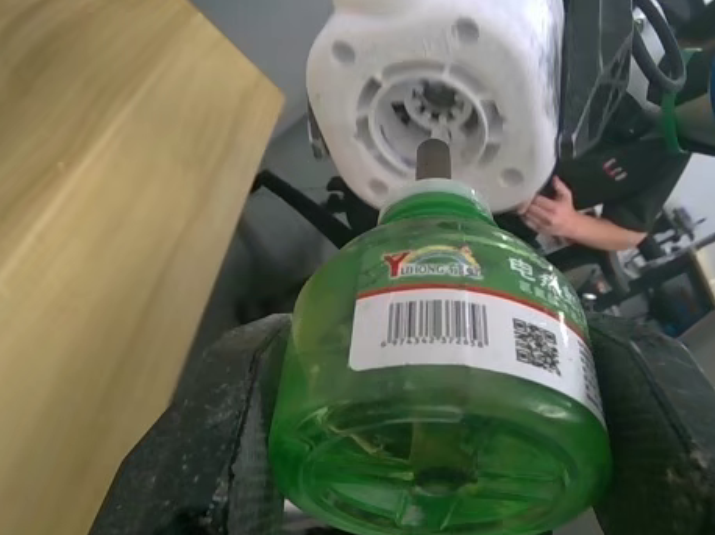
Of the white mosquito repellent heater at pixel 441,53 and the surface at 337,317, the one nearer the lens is the surface at 337,317.
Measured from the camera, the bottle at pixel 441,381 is 2.5 in away.
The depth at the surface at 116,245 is 12.9 in.
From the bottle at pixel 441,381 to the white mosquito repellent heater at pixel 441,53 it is 3.1 in.
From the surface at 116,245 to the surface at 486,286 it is 11.5 in.
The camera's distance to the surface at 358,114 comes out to 5.3 in.
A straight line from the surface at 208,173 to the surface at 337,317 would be 14.1 in long.
